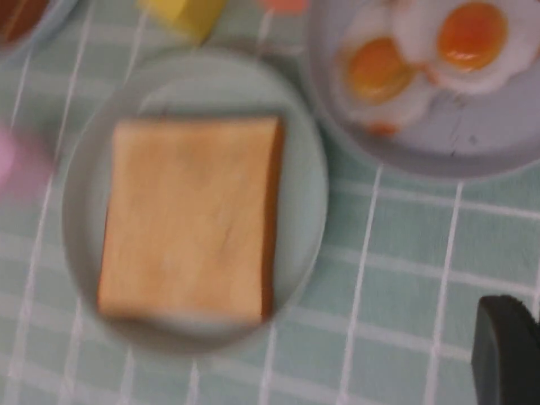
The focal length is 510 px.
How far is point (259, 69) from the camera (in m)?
0.323
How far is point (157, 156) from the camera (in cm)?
33.9
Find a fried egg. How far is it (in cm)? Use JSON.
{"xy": [382, 90], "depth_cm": 30.8}
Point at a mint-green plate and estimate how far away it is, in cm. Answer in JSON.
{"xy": [210, 83], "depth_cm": 34.6}
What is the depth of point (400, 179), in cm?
30.8
